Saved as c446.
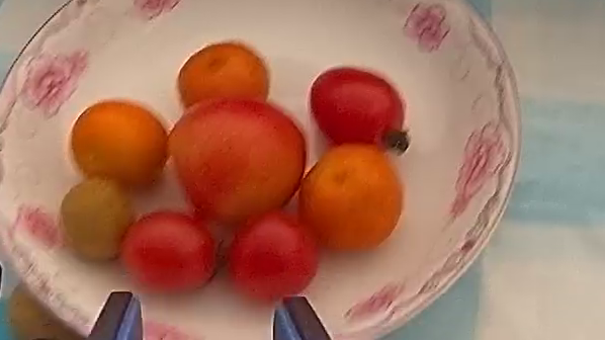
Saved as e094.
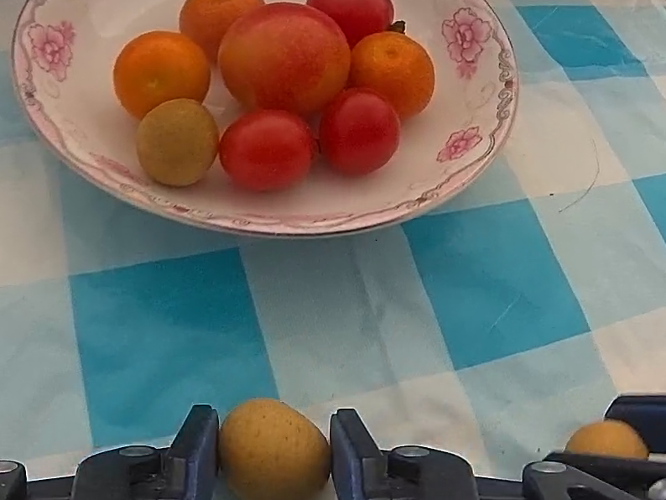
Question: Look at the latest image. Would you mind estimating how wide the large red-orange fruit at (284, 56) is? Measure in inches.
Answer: 1.7

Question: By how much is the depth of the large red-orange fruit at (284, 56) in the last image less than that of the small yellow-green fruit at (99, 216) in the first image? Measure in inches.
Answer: 1.8

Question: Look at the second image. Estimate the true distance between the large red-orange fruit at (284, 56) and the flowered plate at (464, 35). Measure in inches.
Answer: 3.5

